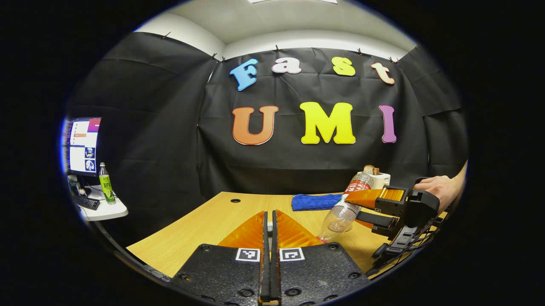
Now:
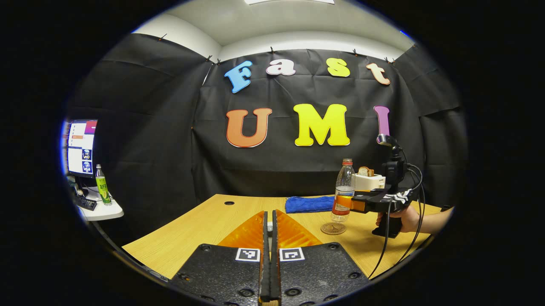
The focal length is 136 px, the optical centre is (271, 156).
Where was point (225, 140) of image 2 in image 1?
[231, 137]
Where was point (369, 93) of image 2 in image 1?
[374, 92]
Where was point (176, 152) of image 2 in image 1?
[182, 149]
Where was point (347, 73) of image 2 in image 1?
[353, 72]
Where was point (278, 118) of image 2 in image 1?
[285, 116]
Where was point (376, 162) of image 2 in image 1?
[381, 161]
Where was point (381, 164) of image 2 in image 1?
[386, 163]
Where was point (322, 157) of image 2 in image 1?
[329, 155]
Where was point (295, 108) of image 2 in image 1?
[302, 106]
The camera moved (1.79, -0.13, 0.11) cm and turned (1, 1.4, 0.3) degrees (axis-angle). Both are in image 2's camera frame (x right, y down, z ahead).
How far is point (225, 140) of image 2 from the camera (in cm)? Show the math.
Match in image 1: (231, 137)
Lens distortion: small
Without the rotation = (231, 137) rotated by (-1, -1.4, -0.3) degrees = (227, 139)
Disparity in x = 227 - 225 = 2 px, too small to triangulate
Estimated depth ≈ 83.9 cm
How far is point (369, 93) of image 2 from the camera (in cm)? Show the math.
Match in image 1: (374, 92)
Lens distortion: too large to triangulate
Estimated depth ≈ 69.6 cm
